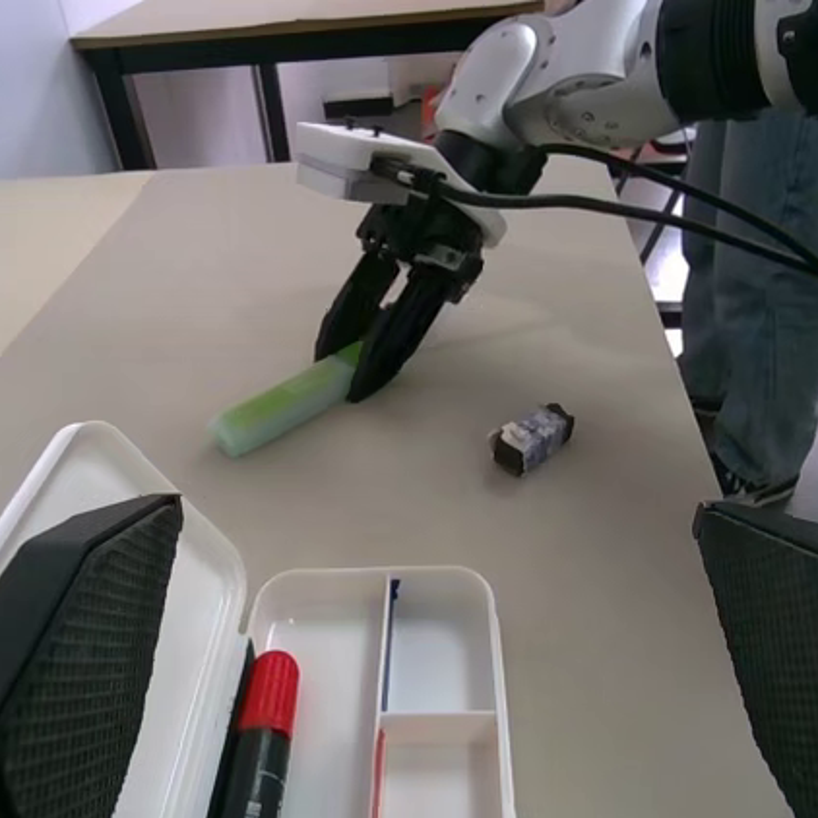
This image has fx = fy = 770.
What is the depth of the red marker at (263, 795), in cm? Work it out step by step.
Physical size ≈ 1.6 cm
Endpoints: (229, 788), (282, 799)
Size in the image = √((282 − 229)² + (799 − 788)²) = 54 px
Distance from the camera = focal length × physical size / size in the image = 770 × 1.6 / 54 = 22.8 cm
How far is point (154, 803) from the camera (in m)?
0.199
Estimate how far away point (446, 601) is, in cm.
27.7
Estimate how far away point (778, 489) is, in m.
1.269
